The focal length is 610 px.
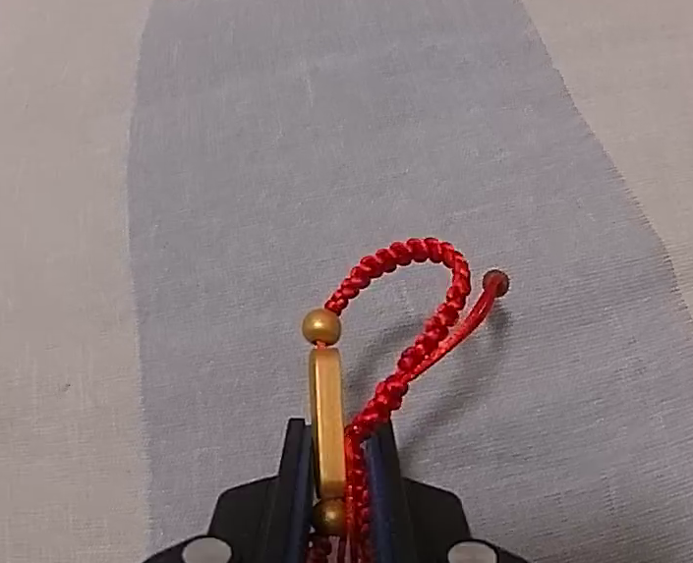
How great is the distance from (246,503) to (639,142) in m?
0.156

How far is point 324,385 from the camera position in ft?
0.375

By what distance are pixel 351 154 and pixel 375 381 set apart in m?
0.073

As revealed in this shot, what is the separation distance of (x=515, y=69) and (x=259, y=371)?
0.130 metres

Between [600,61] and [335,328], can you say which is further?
[600,61]

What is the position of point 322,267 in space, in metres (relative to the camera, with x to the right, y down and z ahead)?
(-0.006, -0.004, 0.166)

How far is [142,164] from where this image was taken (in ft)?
0.642

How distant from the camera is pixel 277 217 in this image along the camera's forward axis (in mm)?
176

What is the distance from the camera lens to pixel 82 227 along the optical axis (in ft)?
0.613

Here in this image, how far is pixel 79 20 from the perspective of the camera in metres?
0.255

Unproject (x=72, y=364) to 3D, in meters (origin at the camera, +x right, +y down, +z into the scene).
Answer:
(-0.080, 0.024, 0.163)

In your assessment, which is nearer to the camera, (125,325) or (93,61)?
(125,325)

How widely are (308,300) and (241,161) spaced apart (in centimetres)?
5.6

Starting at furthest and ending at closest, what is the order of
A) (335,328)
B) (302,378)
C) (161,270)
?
1. (161,270)
2. (302,378)
3. (335,328)

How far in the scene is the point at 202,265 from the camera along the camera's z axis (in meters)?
0.172

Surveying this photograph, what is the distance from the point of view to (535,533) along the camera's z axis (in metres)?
0.124

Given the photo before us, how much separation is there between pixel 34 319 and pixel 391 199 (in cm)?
11.6

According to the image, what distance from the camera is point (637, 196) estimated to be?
0.531 feet

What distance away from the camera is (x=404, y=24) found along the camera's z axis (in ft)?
0.695

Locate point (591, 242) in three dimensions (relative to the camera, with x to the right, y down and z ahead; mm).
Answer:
(67, -11, 157)

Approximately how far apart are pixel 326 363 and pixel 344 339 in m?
0.038

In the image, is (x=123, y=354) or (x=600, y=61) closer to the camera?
(x=123, y=354)

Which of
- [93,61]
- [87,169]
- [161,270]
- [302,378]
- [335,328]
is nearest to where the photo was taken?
[335,328]
